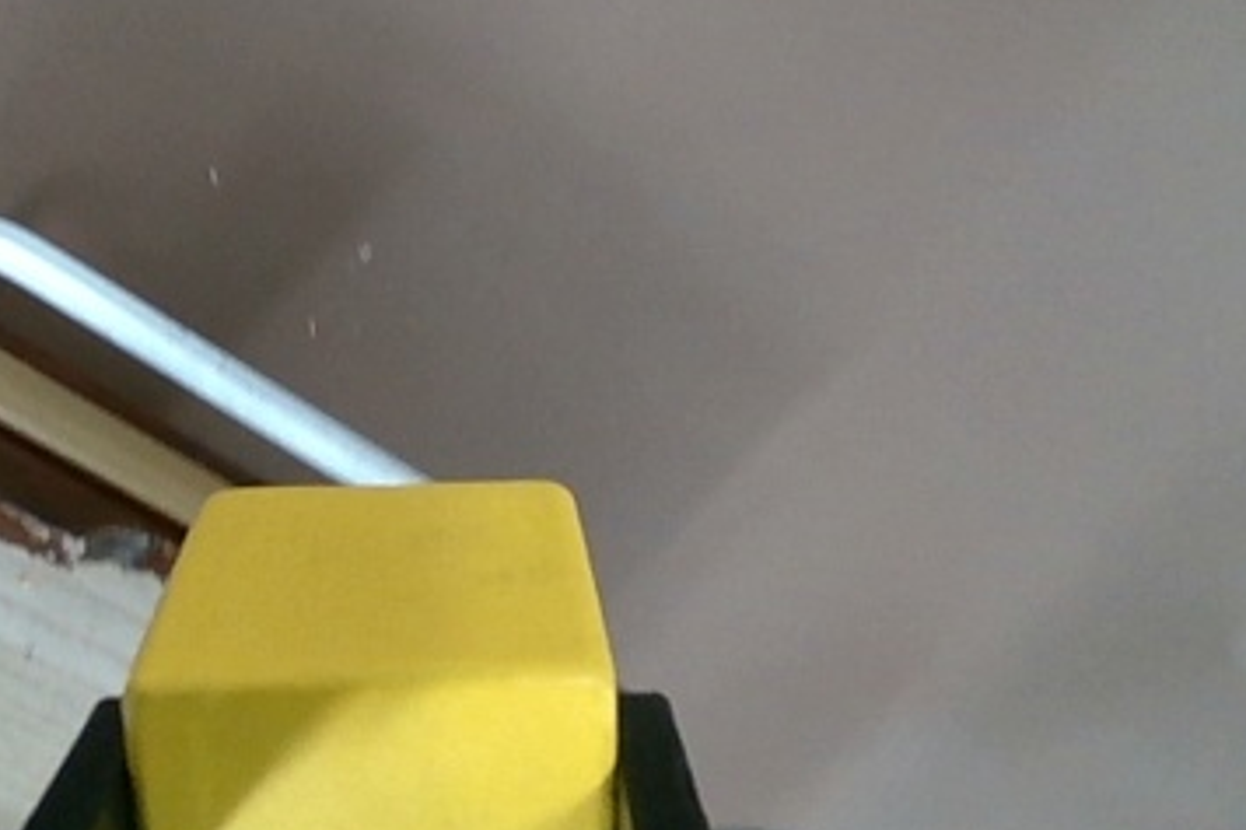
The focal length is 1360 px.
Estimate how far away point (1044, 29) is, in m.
0.440
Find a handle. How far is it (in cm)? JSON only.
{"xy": [127, 330], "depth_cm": 29.7}
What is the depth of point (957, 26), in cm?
43.6
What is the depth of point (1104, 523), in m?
0.523
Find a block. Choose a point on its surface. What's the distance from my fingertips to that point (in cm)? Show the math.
Where the fingertips would meet: pixel (381, 761), depth: about 16.4 cm
Block: pixel (362, 772), depth: about 13.1 cm
Ahead = object depth - fingertip depth = 13.1 - 16.4 = -3.3 cm
Right of the fingertips: about 0.0 cm
Down from the fingertips: about -1.1 cm
Total distance = sqrt(ahead^2 + right^2 + down^2) = sqrt((-3.3)^2 + 0.0^2 + (-1.1)^2) = 3.5 cm
